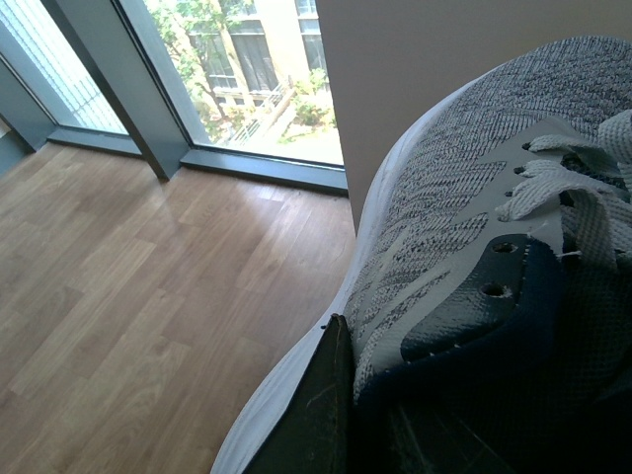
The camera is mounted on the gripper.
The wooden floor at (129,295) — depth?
114.7 centimeters.

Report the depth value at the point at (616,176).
9.8 centimeters.

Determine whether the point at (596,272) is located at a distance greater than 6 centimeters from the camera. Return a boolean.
True

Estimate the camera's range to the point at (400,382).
6.9 centimeters.

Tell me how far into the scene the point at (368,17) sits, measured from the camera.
42.4 centimeters.

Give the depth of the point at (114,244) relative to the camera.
131.5 centimeters.

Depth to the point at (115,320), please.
109.5 centimeters.

